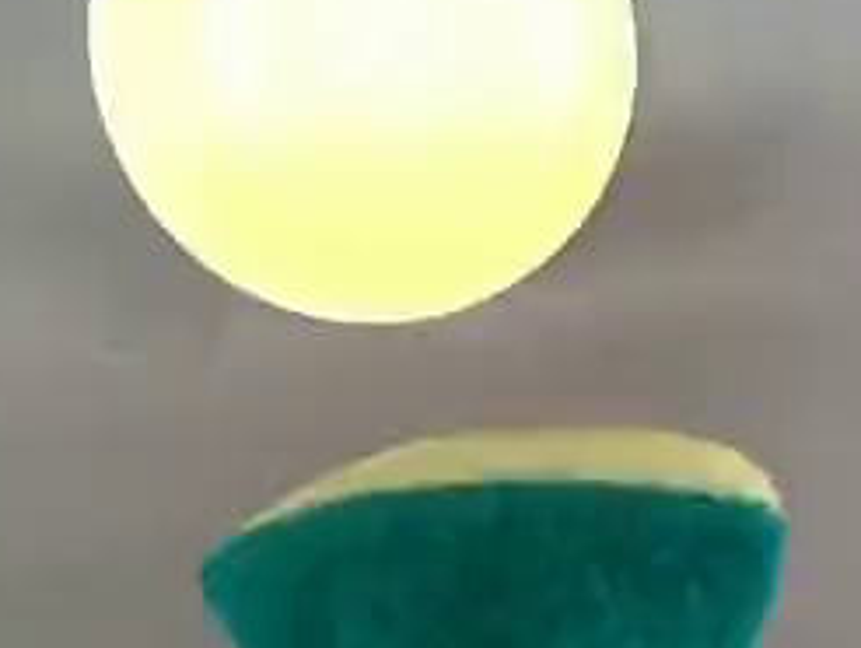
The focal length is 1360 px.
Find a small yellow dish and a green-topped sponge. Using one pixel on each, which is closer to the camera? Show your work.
Small yellow dish: at (365, 12), depth ≈ 33.0 cm
Green-topped sponge: at (512, 614), depth ≈ 12.7 cm
Depths: 12.7 < 33.0
Closer: green-topped sponge
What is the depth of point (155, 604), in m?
0.384
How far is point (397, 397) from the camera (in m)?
0.367
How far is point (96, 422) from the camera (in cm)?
36.7
